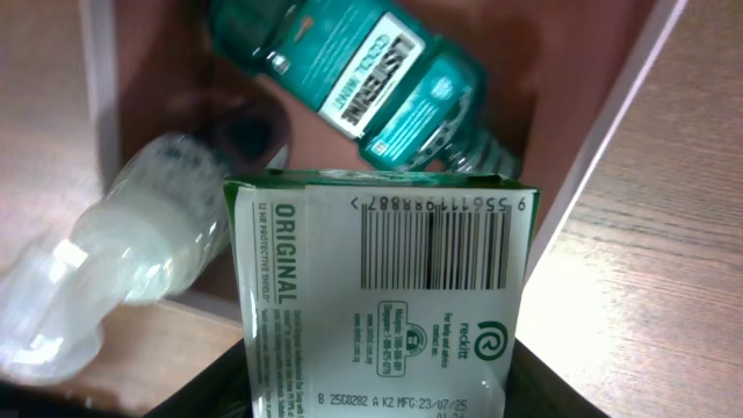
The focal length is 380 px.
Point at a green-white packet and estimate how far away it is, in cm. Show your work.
Location: (380, 254)
Opposite edges: (240, 293), (520, 293)
Size in the image = 520 - 240 = 280 px
Physical size ≈ 5.0 cm
Distance = focal length × physical size / size in the image = 380 × 5.0 / 280 = 6.8 cm
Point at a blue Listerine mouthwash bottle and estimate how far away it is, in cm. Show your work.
Location: (388, 80)
Opposite edges: (335, 127), (415, 20)
Size in the image = √((415 - 335)² + (127 - 20)²) = 134 px
Physical size ≈ 6.5 cm
Distance = focal length × physical size / size in the image = 380 × 6.5 / 134 = 18.4 cm
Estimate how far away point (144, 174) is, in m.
0.147
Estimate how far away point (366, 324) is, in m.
0.069
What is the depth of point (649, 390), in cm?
28.7
